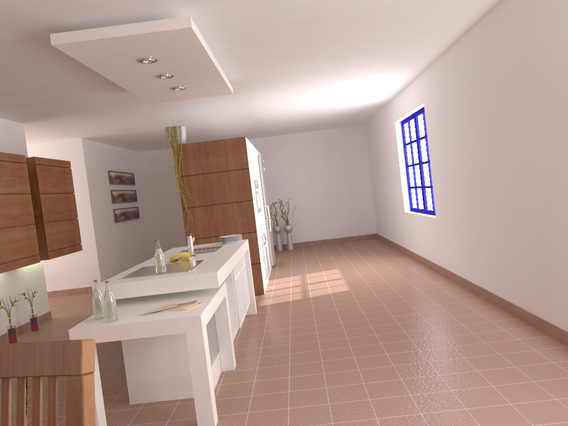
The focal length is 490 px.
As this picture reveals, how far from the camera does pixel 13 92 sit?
4678mm

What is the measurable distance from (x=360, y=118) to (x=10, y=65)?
688cm

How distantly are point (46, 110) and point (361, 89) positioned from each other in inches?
154

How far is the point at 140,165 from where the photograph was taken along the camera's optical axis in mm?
10796

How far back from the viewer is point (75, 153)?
7.90m

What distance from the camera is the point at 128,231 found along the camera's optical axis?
959 cm

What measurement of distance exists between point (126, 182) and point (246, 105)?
13.3 ft

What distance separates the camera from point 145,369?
10.5ft

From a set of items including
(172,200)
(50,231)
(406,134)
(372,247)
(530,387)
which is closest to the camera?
(530,387)

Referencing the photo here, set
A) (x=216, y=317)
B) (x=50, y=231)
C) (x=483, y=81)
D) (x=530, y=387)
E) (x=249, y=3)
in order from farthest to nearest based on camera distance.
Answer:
(x=50, y=231)
(x=483, y=81)
(x=216, y=317)
(x=249, y=3)
(x=530, y=387)

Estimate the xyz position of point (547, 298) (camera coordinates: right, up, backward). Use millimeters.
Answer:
(1900, -619, -3550)

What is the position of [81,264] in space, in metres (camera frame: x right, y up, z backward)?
(-3.28, -0.83, -7.98)

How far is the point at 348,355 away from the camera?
11.9 ft

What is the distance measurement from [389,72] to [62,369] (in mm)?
5563

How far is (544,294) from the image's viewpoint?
358 cm

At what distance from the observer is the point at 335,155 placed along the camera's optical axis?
10.8 m

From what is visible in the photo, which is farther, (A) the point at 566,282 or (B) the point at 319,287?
(B) the point at 319,287

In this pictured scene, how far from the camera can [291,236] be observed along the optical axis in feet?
35.8

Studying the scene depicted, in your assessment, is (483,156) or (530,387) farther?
(483,156)

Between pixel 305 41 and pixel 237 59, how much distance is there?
2.17 ft

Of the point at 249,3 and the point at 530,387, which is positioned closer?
the point at 530,387

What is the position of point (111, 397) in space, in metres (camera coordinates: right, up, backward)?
(-1.18, -1.27, -3.37)

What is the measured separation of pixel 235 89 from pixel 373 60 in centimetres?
161
